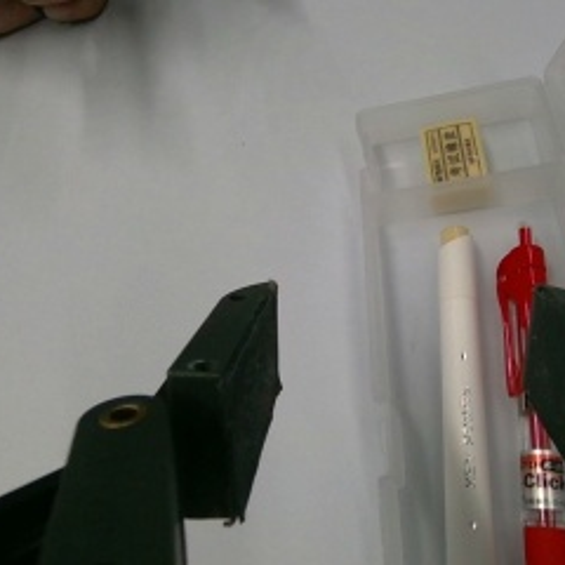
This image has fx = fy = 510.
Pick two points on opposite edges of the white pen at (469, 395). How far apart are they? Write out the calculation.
Actual span ≈ 1.2 cm
Endpoints: (444, 396), (484, 395)
Apparent span = sqrt((484 - 444)^2 + (396 - 395)^2) = 40 px
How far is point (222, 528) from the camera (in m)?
0.163
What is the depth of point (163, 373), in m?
0.193
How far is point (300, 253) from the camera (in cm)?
20.4
